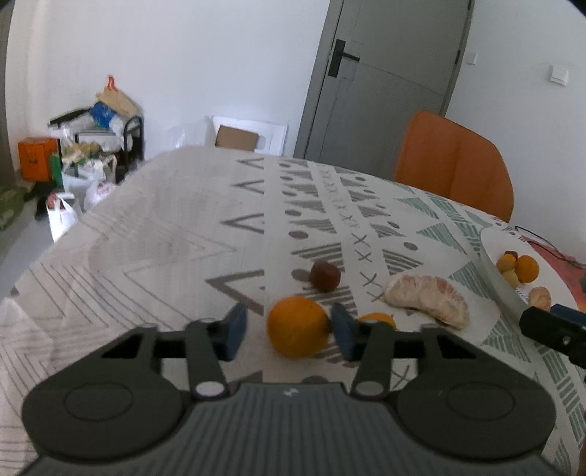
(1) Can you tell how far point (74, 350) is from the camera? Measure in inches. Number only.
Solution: 4.7
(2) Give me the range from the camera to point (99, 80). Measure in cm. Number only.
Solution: 123.2
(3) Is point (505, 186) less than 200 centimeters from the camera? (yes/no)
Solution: Yes.
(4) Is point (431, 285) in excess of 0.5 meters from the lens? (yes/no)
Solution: No.
